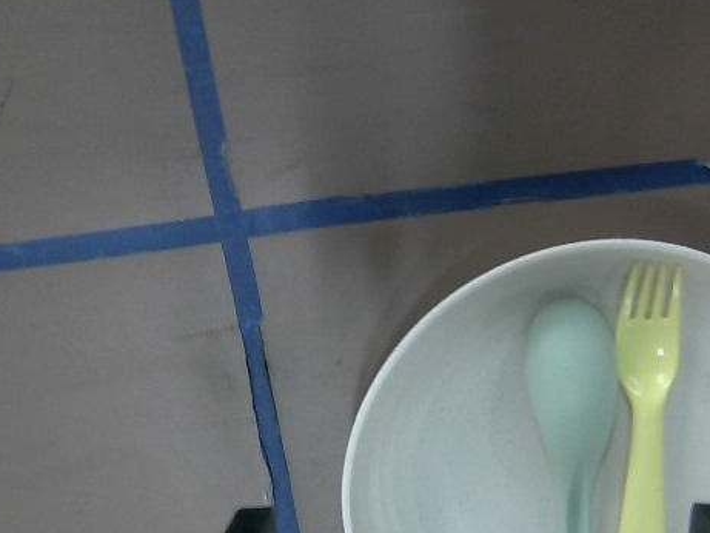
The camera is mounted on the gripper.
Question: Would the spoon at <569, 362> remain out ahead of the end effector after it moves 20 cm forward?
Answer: no

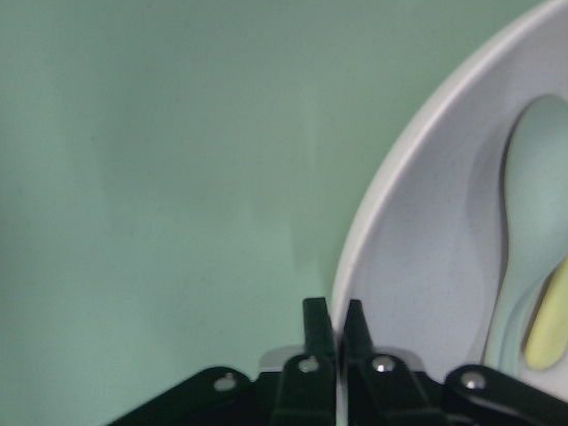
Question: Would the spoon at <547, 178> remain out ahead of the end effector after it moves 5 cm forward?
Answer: no

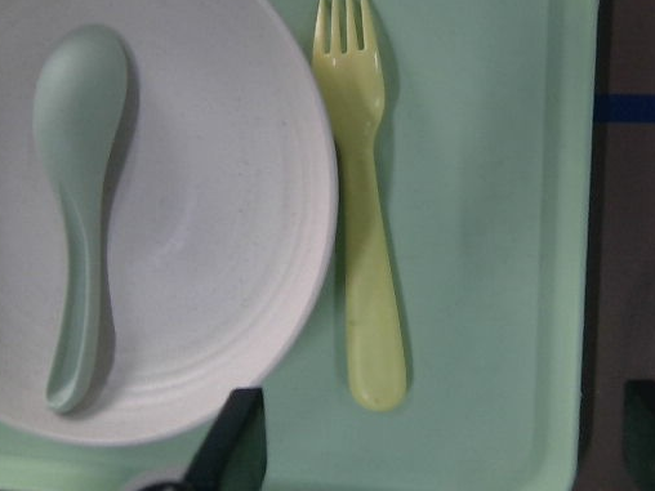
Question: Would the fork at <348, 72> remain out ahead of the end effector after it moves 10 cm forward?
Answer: no

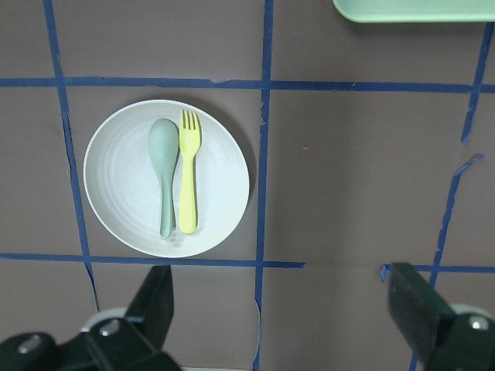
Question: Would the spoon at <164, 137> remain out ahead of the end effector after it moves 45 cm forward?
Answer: no

